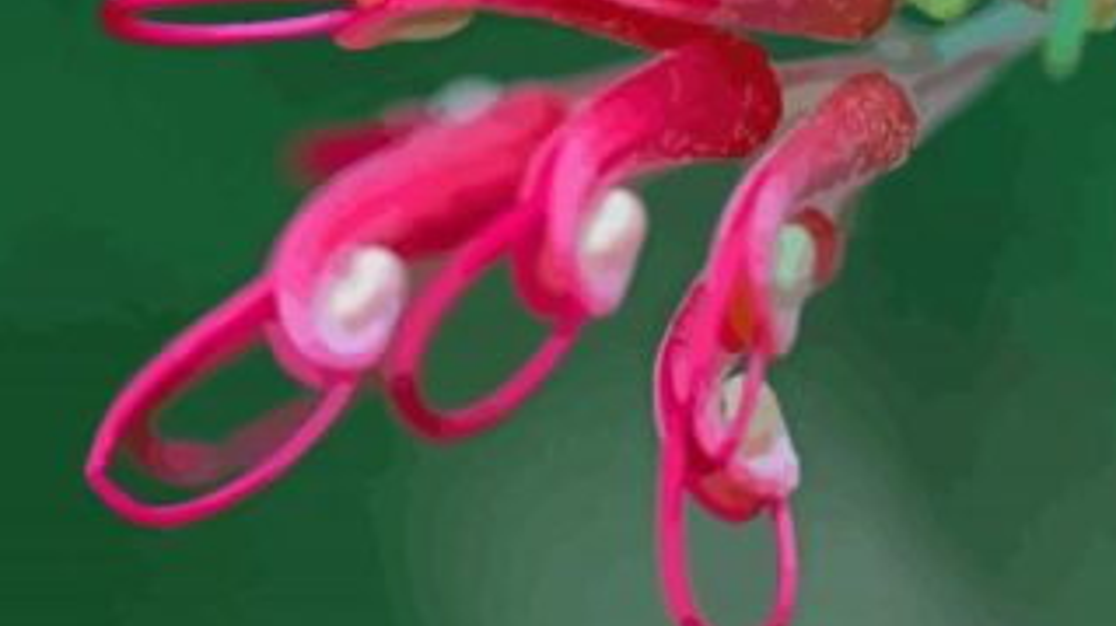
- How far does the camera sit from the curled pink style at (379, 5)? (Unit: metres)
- The distance between the lens and the curled pink style at (379, 5) is 0.147 m.
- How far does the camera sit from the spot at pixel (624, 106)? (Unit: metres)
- The distance between the lens and the spot at pixel (624, 106) is 0.145 m.
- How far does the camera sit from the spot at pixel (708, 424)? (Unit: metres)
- The distance between the lens and the spot at pixel (708, 424) is 0.145 m.
